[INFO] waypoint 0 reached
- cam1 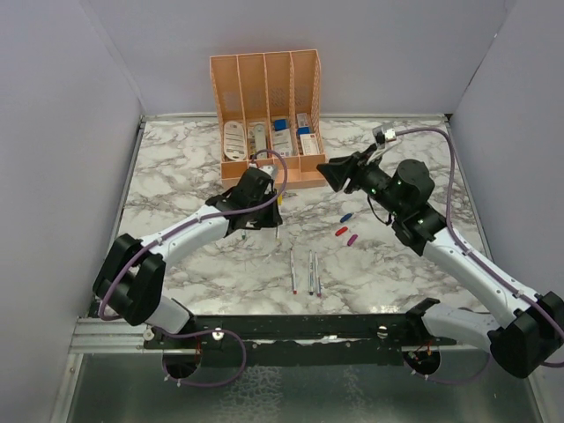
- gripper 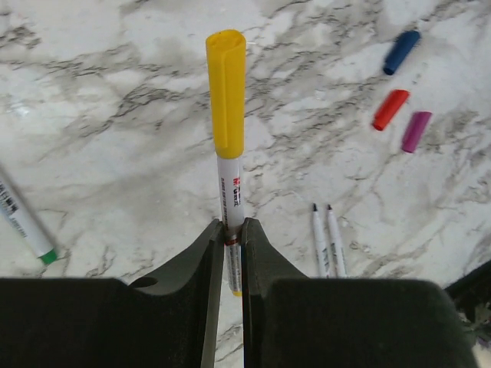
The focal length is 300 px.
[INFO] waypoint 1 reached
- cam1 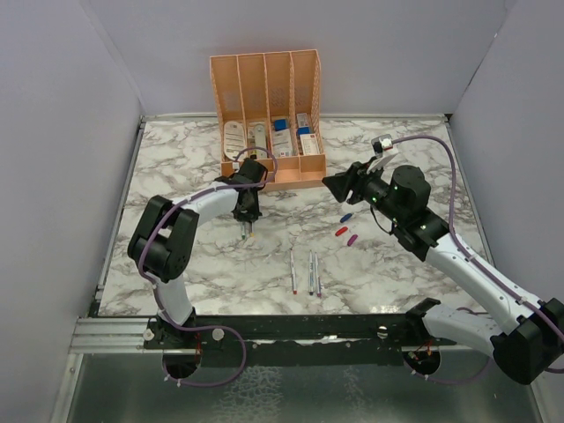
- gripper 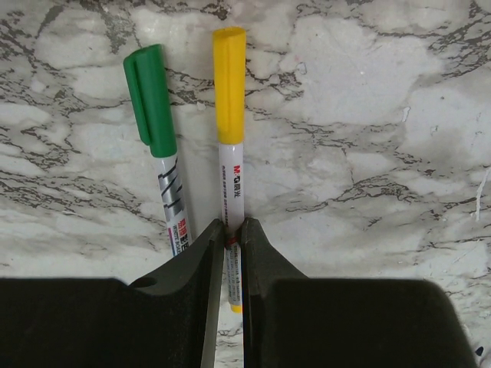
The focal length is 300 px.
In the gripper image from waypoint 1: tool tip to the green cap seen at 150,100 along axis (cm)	1.6
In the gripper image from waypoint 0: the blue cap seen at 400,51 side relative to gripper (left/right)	right
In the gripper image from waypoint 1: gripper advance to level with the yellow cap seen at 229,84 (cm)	0.9
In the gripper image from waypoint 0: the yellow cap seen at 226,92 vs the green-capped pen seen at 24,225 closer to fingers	yellow cap
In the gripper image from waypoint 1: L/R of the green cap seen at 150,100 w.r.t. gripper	left
